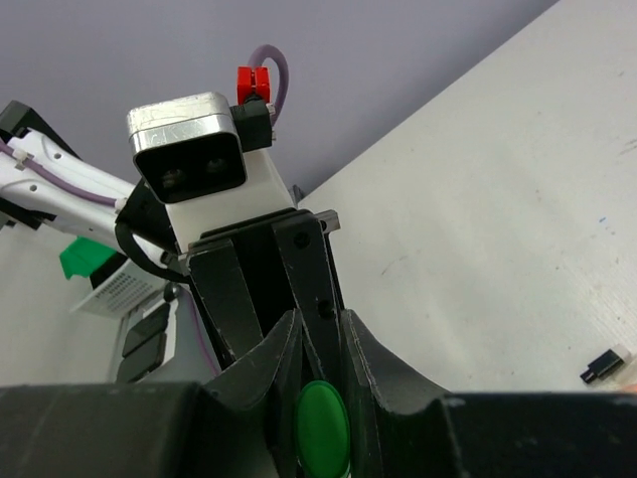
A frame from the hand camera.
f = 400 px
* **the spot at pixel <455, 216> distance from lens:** 50.3 cm
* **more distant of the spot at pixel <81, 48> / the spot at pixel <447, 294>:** the spot at pixel <81, 48>
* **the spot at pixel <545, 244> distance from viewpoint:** 40.8 cm
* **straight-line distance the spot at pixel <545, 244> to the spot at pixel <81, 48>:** 65.8 cm
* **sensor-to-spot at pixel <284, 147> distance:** 72.6 cm
